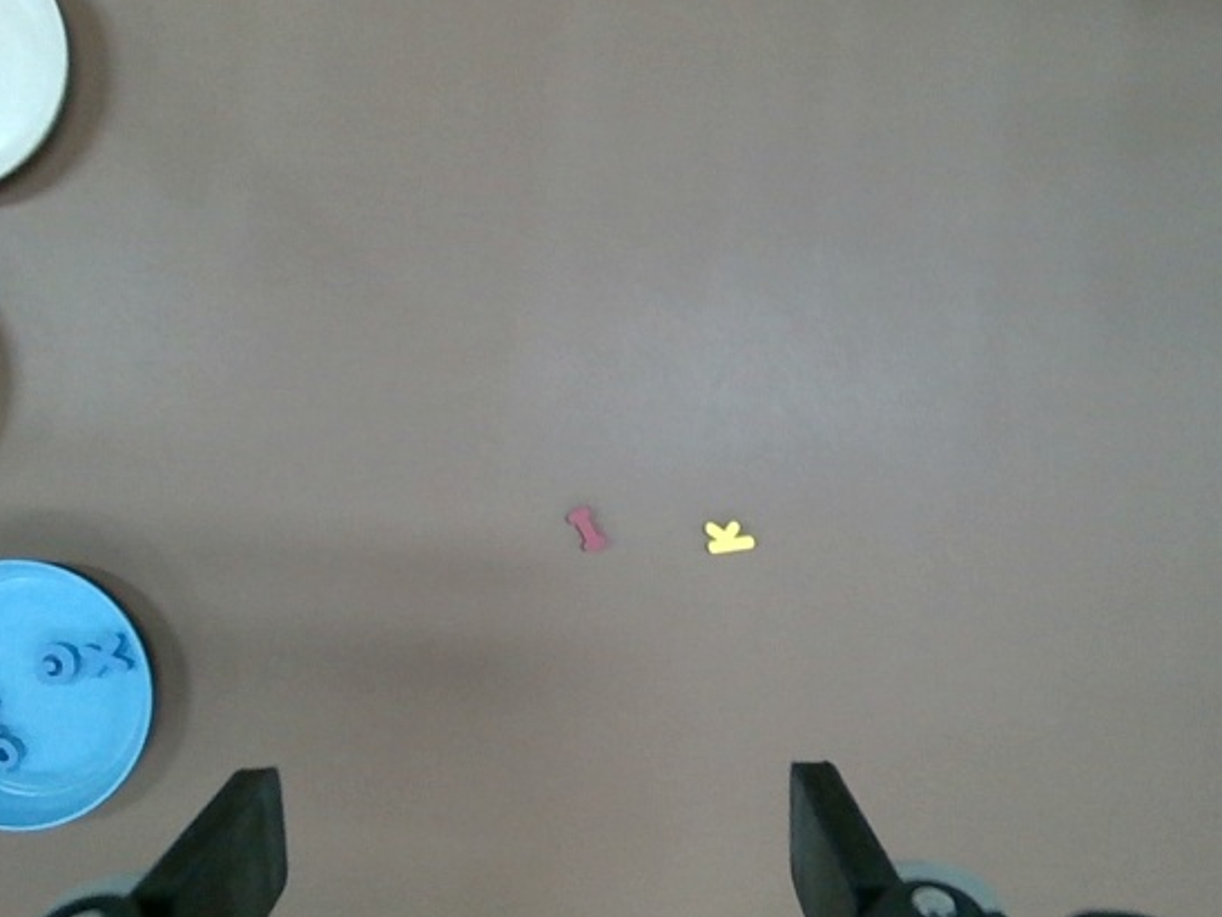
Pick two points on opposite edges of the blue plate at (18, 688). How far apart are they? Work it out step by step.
Real span ≈ 19.6 cm
Edges: (17, 561), (17, 828)
Span in pixels = 828 - 561 = 267 px
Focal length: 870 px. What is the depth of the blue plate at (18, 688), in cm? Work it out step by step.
Depth = focal length · real span / span in pixels = 870 · 19.6 / 267 = 63.9 cm
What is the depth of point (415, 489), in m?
0.631
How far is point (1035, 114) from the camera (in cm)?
61.1
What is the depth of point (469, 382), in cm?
62.8
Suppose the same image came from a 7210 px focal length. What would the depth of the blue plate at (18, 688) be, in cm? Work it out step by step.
Depth = focal length · real span / span in pixels = 7210 · 19.6 / 267 = 529.3 cm
